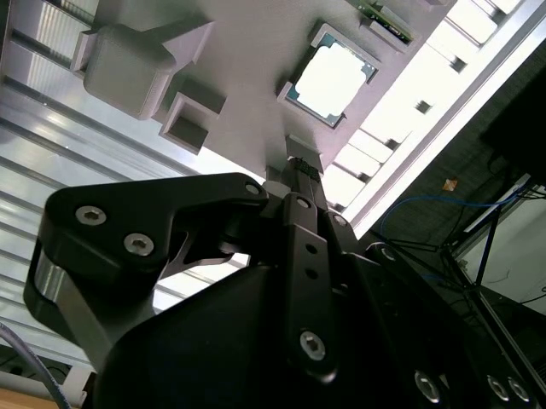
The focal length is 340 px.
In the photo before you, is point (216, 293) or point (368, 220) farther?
point (368, 220)

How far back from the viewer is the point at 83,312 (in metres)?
0.071

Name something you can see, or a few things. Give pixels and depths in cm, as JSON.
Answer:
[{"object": "grey tray", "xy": [247, 51], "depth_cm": 25.7}]

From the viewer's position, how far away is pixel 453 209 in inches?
51.67

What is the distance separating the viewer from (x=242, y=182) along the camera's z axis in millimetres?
119

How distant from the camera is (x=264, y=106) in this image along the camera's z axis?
11.04 inches

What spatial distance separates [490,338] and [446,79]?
41.92 inches

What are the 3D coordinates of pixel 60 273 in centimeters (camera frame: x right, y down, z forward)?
(-4.7, 1.6, 7.5)

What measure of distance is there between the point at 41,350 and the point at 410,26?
58.3 centimetres

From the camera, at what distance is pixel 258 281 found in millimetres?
86

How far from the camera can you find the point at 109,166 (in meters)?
0.317

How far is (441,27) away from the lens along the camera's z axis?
252mm

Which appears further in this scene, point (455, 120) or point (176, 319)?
point (455, 120)

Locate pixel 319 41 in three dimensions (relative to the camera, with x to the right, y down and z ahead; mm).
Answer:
(34, -116, 241)

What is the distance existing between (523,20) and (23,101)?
40.3 cm

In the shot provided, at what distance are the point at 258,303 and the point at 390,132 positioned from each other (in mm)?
257

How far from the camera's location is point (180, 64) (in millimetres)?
205

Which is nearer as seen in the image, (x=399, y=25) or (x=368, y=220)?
(x=399, y=25)
